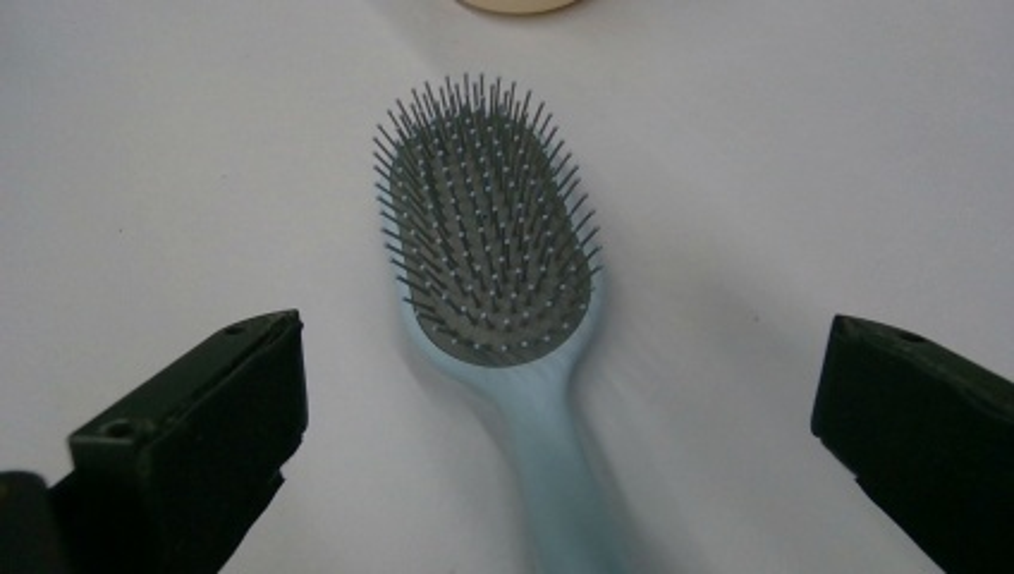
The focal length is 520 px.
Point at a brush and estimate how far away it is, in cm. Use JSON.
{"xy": [486, 214], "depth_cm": 18.4}
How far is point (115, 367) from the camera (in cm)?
19.3
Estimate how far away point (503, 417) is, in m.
0.176
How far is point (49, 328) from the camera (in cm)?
20.1
